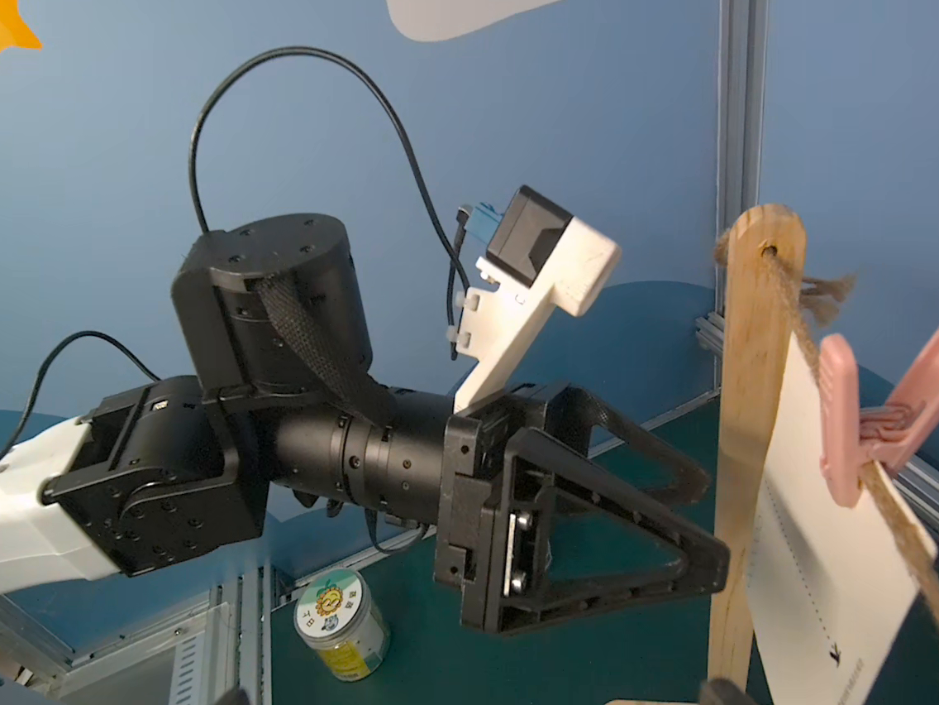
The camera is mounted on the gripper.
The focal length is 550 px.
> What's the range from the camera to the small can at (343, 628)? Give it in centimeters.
roughly 57.6cm
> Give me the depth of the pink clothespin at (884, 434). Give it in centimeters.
roughly 16.0cm
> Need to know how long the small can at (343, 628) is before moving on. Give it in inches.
roughly 4.4in
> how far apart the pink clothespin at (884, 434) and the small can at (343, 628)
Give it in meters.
roughly 0.524m
